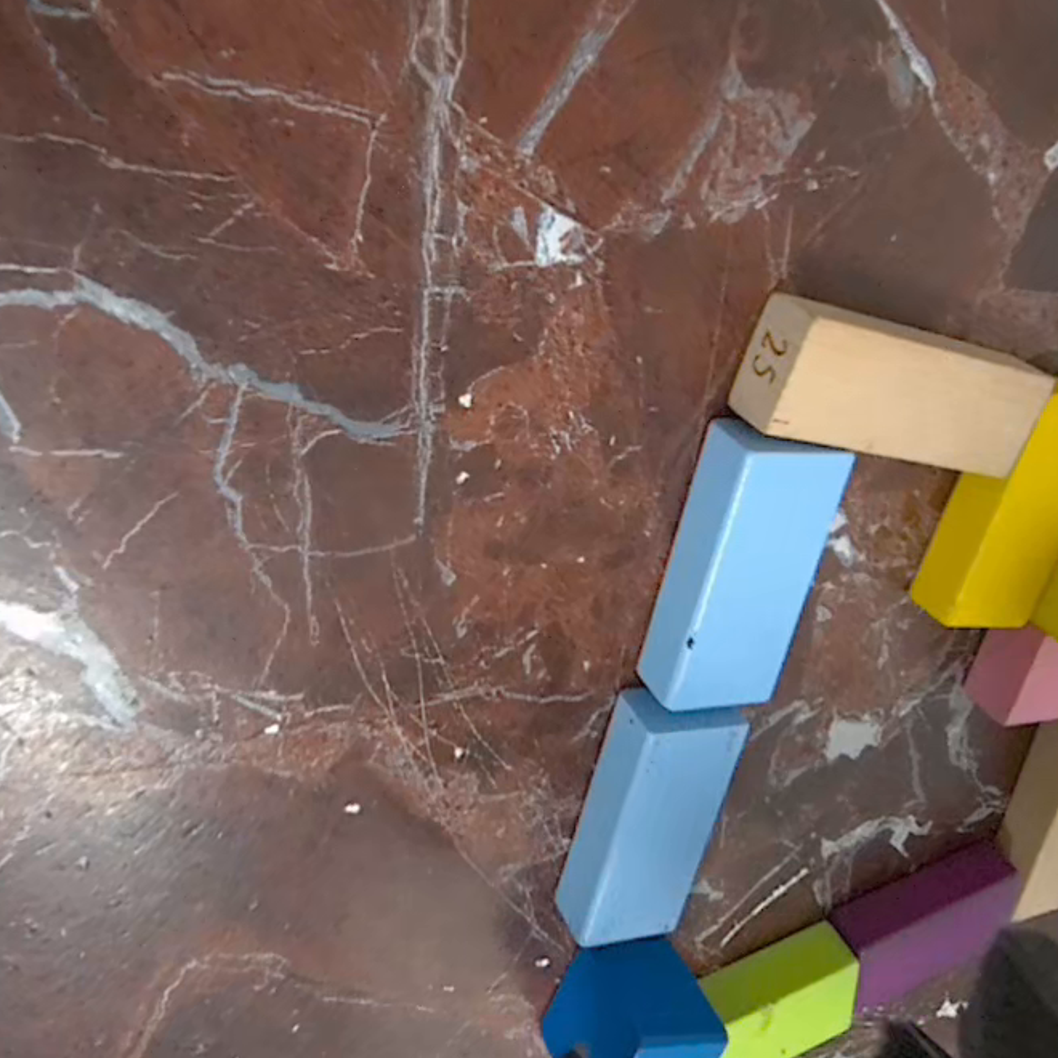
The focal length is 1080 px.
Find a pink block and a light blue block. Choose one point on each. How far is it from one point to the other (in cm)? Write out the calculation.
Pink block: pixel (1034, 683), depth ≈ 28.7 cm
Light blue block: pixel (767, 489), depth ≈ 22.3 cm
Difference across the image ≈ 10.6 cm
Depth difference = 28.7 − 22.3 = 6.4 cm
Total distance = √(difference across the image² + depth difference²) = √(10.6² + 6.4²) = 12.4 cm
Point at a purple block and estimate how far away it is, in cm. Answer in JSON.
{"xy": [916, 930], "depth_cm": 31.7}
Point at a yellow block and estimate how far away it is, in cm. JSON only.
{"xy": [1012, 516], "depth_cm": 25.7}
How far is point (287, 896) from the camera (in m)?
0.24
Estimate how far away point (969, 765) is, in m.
0.32
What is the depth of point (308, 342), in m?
0.19
